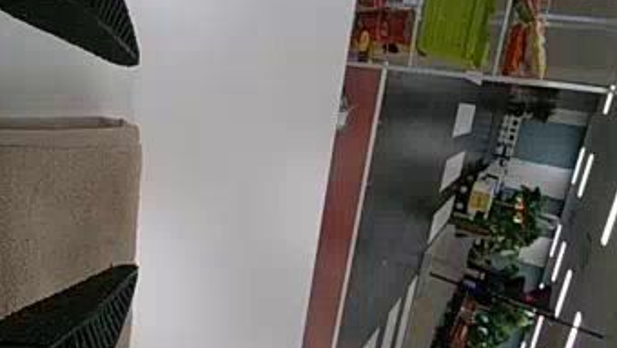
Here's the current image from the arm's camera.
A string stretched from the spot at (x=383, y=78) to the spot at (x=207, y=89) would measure 9.7ft.
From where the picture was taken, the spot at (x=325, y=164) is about 2.0ft away.
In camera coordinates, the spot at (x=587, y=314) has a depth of 23.4ft.
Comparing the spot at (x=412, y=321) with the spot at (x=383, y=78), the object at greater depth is the spot at (x=412, y=321).
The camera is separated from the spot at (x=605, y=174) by 28.4ft.
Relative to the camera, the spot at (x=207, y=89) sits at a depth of 1.2ft.
